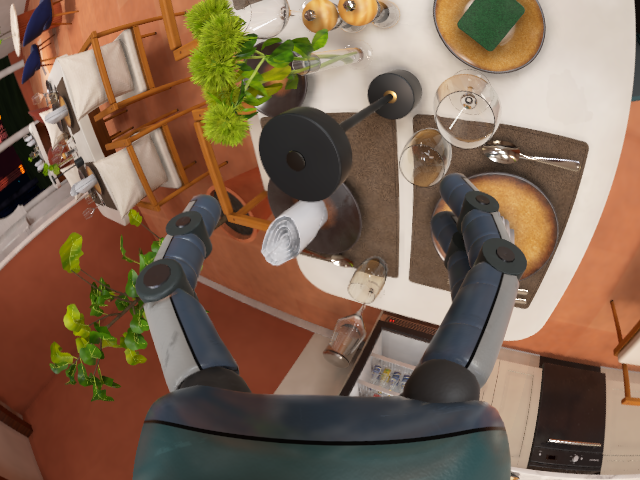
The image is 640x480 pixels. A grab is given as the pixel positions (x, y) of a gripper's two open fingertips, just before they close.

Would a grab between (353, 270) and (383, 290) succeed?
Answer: Yes

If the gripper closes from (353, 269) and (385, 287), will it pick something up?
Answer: Yes

